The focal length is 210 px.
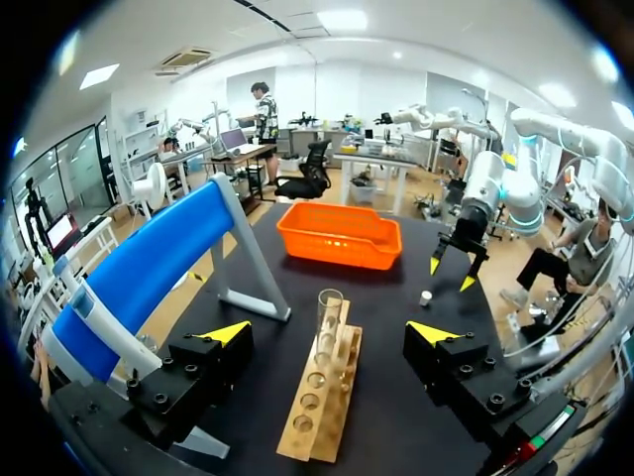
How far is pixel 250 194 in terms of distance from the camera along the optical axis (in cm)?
256.5

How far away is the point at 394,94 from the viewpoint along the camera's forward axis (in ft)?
12.118

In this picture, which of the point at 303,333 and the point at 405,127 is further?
the point at 405,127

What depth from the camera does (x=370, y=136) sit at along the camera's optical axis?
6.588 feet

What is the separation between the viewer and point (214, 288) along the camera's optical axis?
1.424 feet

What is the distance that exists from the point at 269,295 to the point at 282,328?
0.243 ft

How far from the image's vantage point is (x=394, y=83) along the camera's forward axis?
353.5 cm

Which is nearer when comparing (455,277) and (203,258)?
(455,277)

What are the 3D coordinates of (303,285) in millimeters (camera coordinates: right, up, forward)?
(-52, -81, 458)

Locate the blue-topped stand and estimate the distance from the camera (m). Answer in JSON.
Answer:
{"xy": [148, 268], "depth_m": 0.145}

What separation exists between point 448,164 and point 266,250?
468.3 cm

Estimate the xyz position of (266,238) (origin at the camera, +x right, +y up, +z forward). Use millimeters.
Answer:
(-175, 28, 596)

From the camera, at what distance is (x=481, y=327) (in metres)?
0.347

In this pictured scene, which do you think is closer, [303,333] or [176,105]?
[303,333]

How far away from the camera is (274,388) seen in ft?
0.894

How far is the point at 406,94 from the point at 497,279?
14.357 ft

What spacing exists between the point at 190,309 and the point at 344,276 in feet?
1.186

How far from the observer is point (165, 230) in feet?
0.548
